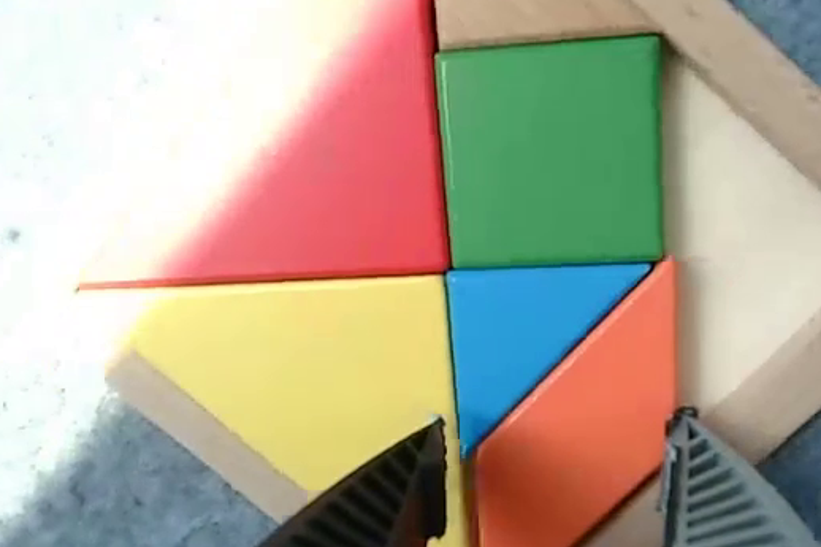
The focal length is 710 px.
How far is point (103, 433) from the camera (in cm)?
14.5
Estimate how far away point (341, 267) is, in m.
0.126
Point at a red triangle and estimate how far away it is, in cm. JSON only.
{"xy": [344, 179], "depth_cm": 12.3}
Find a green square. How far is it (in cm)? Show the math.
Location: (552, 151)
Edges: (549, 43), (559, 264)
Apparent span = √((559 - 549)² + (264 - 43)²) = 221 px
Actual span ≈ 3.5 cm
Depth = focal length · actual span / apparent span = 710 · 3.5 / 221 = 11.2 cm
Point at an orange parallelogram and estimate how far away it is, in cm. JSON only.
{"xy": [572, 449], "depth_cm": 12.7}
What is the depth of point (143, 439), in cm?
14.5
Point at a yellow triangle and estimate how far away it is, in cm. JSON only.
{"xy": [313, 386], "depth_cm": 13.3}
